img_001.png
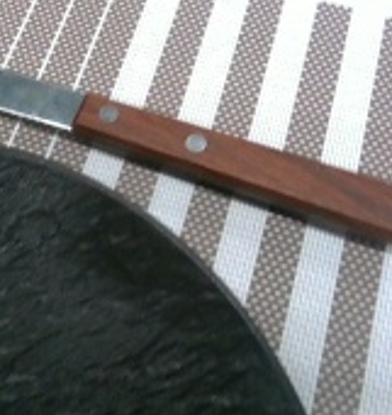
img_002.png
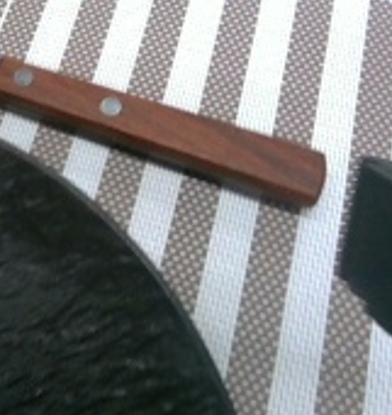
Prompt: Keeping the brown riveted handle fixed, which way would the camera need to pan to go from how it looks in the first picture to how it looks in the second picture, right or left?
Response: Right.

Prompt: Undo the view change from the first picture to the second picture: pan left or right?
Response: Left.

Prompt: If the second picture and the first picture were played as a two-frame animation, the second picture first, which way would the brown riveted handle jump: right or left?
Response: Right.

